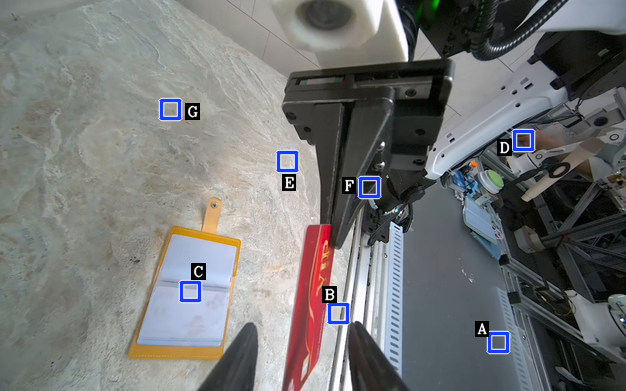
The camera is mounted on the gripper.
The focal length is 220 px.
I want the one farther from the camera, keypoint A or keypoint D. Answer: keypoint D
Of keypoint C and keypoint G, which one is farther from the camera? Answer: keypoint G
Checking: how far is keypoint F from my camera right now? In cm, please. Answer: about 15.7 cm
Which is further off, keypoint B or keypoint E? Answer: keypoint E
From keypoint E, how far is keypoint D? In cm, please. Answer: about 140.8 cm
